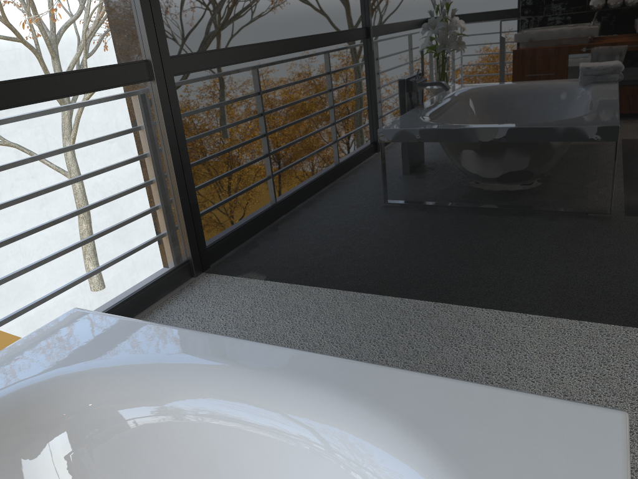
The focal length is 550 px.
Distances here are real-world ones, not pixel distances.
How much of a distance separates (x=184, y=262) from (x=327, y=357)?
178 cm

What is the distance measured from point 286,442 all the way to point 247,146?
1.67 metres

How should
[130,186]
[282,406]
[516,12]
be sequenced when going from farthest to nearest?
[130,186]
[516,12]
[282,406]

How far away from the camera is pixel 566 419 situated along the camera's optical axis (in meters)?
0.91

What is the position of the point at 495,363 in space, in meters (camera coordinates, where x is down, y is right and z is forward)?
(0.45, 0.61, 1.91)

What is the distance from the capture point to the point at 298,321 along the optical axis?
7.60 ft

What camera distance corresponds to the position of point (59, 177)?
378cm

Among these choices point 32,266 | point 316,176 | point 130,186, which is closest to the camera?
point 316,176

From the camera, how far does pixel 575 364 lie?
6.08 ft

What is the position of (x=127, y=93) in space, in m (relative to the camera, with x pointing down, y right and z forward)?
(-1.59, -2.17, 6.25)

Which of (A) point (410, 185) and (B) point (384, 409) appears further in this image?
(A) point (410, 185)

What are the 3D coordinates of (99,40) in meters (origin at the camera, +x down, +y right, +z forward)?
(-6.13, -6.96, 17.55)

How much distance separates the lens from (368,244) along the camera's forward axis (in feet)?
7.84

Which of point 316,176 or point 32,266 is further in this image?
point 32,266

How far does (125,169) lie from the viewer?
14.2 ft

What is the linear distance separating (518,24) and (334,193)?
3.14ft

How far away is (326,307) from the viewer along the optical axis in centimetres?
241

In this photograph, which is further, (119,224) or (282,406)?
(119,224)

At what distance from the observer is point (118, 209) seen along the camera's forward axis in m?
4.16

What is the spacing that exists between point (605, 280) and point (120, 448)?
1.70 m

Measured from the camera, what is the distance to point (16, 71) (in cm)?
353

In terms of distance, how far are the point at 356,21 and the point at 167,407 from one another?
1538mm

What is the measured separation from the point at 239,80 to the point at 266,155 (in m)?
0.34
